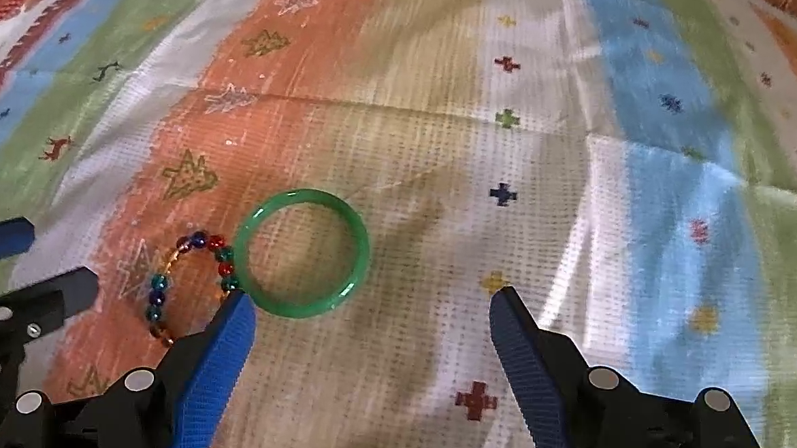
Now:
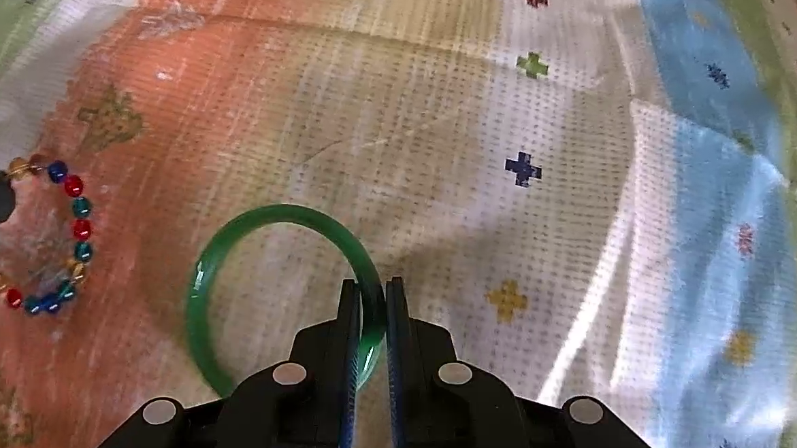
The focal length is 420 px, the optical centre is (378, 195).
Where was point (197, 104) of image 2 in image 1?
[258, 163]
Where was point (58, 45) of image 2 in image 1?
[133, 117]
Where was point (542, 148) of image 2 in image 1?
[516, 178]
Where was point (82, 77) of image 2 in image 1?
[162, 144]
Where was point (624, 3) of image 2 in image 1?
[585, 55]
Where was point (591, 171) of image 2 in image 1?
[555, 191]
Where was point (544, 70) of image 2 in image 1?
[517, 121]
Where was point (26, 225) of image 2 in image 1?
[118, 252]
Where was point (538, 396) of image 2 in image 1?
hidden
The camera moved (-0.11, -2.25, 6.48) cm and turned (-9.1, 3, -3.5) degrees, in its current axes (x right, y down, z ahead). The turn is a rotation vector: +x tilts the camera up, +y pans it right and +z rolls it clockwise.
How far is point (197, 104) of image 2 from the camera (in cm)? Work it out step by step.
In image 1: (258, 163)
Lens distortion: too large to triangulate
Estimated depth ≈ 17.5 cm
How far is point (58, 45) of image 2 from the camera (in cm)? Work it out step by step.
In image 1: (133, 117)
Lens distortion: too large to triangulate
Estimated depth ≈ 18.6 cm
